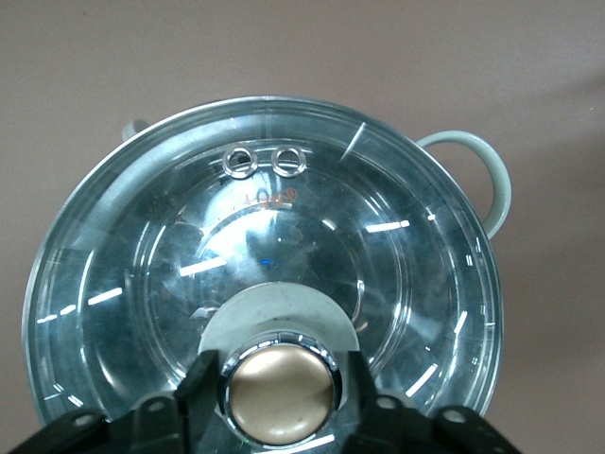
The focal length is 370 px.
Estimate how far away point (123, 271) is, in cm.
19.1
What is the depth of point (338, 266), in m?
0.20
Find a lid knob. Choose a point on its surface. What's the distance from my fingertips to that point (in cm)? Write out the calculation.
Where the fingertips would meet: pixel (282, 369), depth ≈ 16.4 cm
Lid knob: pixel (282, 390), depth ≈ 13.5 cm
Ahead = object depth - fingertip depth = 13.5 - 16.4 = -2.9 cm
Right of the fingertips ≈ 0.2 cm
Down from the fingertips ≈ -0.4 cm
Straight-line distance = √(ahead² + right² + down²) = √((-2.9)² + 0.2² + (-0.4)²) = 2.9 cm
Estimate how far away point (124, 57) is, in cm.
29.4
